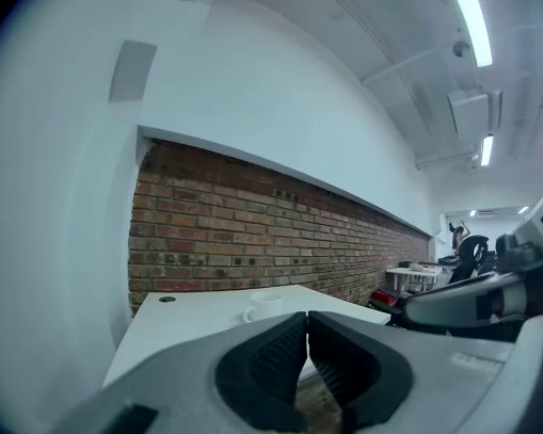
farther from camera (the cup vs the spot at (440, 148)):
spot at (440, 148)
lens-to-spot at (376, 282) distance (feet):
4.6
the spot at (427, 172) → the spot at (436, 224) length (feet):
5.2
